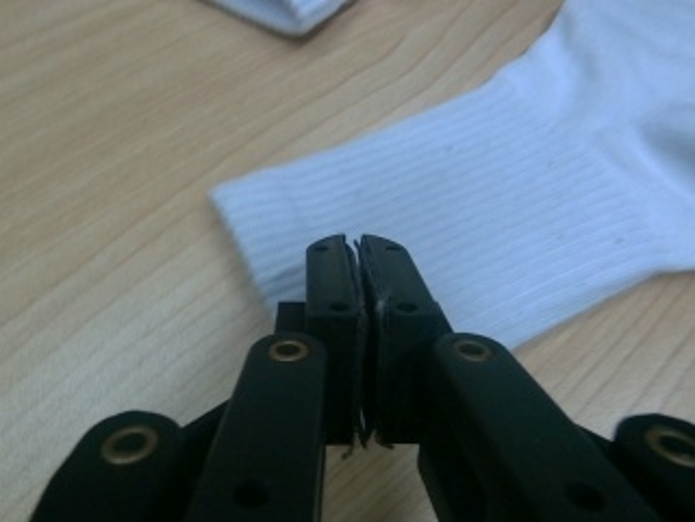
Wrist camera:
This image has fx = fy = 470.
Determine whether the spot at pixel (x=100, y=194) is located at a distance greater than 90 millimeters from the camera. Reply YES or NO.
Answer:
YES
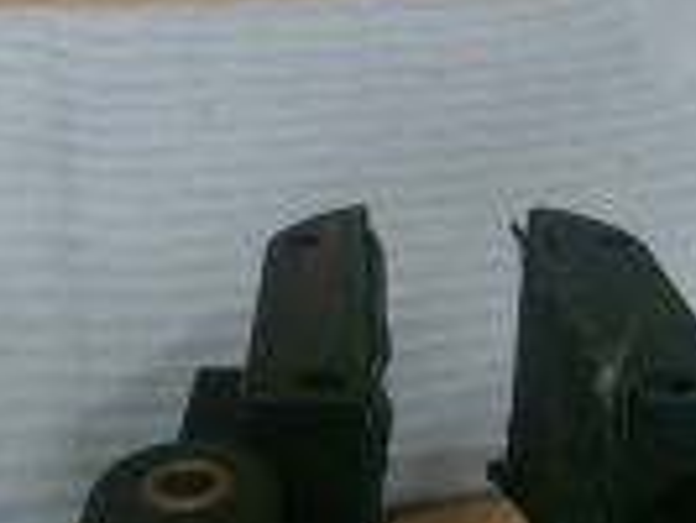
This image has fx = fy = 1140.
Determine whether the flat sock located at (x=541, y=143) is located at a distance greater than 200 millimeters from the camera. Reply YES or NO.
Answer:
NO
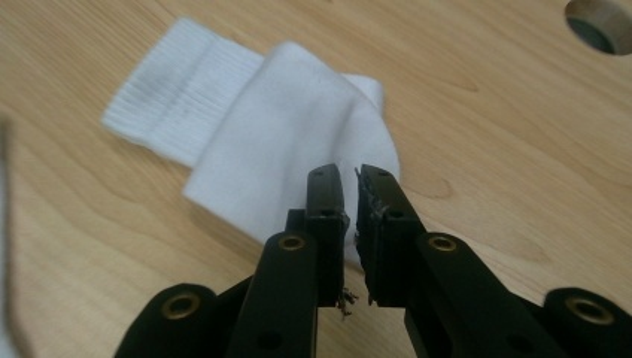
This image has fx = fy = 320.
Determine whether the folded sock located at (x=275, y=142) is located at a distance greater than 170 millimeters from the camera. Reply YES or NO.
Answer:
NO
